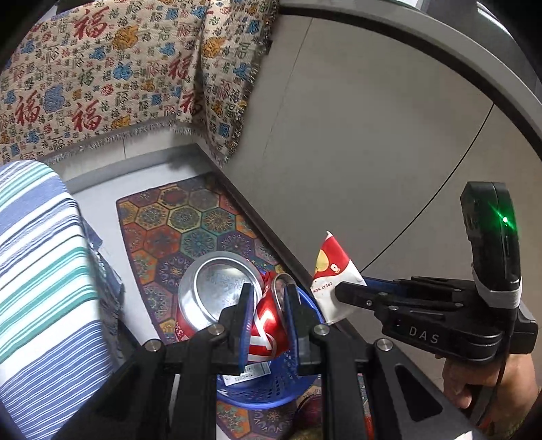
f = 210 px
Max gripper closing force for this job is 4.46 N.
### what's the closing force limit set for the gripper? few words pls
4.46 N

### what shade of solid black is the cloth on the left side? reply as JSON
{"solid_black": false, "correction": "the cloth on the left is striped, with white, blue and green"}

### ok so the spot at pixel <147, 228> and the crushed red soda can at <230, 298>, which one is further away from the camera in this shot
spot at pixel <147, 228>

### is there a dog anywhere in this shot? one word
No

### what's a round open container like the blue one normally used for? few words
Holding or collecting items

